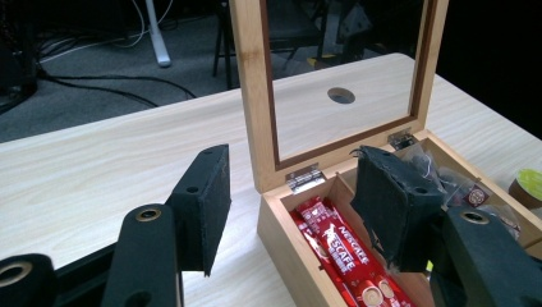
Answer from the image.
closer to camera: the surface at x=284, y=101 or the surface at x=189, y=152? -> The surface at x=284, y=101.
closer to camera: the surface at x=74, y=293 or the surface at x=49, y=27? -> The surface at x=74, y=293.
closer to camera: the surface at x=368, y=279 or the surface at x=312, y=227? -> The surface at x=368, y=279.
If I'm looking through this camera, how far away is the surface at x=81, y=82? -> 143.7 cm.
